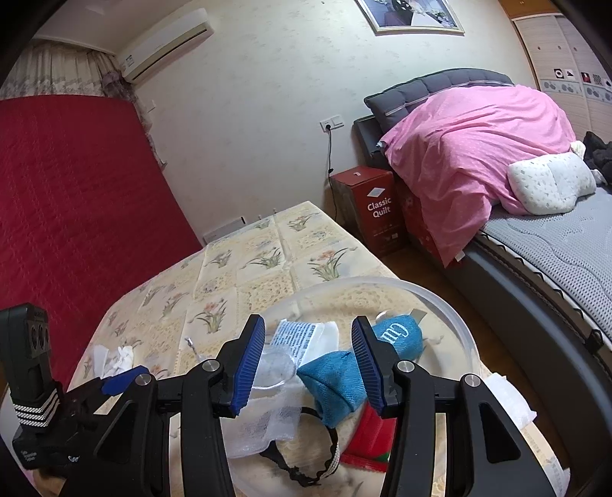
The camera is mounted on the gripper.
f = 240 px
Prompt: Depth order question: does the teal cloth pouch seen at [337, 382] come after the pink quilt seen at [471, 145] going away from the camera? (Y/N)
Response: N

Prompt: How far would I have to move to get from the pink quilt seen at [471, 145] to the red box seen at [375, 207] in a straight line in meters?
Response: Roughly 0.71 m

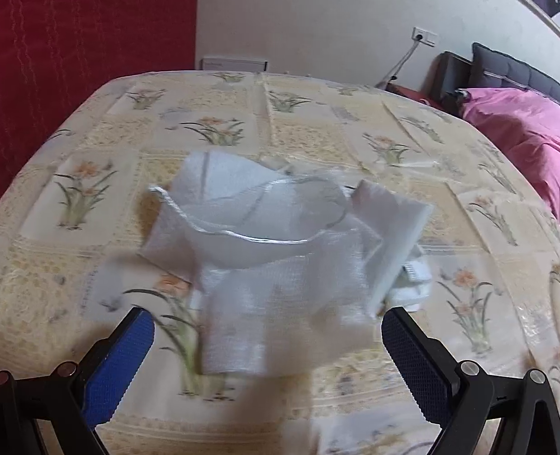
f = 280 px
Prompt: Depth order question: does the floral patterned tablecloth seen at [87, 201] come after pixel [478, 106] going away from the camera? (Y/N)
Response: N

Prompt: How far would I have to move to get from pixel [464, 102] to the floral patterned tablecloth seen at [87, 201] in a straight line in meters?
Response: Roughly 1.73 m

